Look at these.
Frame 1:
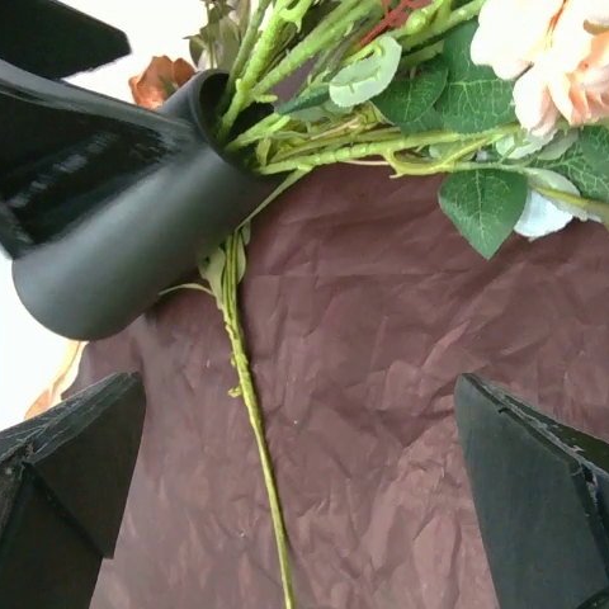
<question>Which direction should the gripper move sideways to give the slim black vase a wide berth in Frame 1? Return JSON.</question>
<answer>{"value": "right"}</answer>
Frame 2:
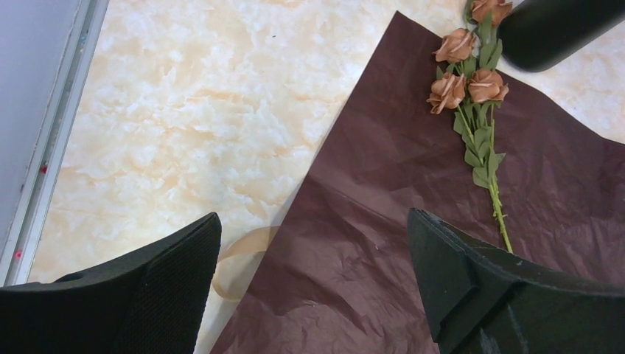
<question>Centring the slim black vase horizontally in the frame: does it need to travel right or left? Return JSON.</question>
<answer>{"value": "left"}</answer>
